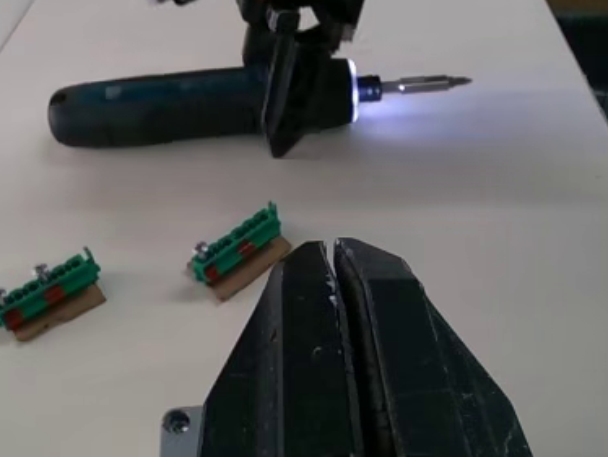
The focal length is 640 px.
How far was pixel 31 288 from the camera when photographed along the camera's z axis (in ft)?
0.927

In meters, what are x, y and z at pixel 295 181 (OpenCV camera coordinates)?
(-0.005, -0.026, 0.344)

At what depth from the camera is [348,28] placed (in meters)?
0.324

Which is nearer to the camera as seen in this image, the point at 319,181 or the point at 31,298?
the point at 31,298

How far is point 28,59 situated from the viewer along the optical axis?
17.61 inches

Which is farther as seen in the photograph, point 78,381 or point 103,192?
point 103,192

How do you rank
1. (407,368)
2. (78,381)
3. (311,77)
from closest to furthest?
(407,368) → (78,381) → (311,77)

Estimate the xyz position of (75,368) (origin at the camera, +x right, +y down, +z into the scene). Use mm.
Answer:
(-98, 60, 271)

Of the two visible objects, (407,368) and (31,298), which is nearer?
(407,368)

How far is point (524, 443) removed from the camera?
6.4cm

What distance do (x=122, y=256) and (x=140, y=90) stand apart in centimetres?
9.6

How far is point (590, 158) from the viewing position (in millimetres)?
355

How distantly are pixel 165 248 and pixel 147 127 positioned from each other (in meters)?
0.076

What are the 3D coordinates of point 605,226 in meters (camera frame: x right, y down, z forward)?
(0.148, -0.001, 0.321)

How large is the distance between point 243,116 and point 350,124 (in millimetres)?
64

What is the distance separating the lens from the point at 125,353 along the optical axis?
27.5 cm

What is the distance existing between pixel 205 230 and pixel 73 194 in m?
0.082

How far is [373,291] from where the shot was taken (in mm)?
76

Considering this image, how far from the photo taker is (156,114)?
1.136 feet

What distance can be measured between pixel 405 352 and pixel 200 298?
0.772ft

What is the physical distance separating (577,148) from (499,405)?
328 mm

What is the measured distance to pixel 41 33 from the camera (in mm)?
474

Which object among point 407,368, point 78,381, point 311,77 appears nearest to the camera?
point 407,368
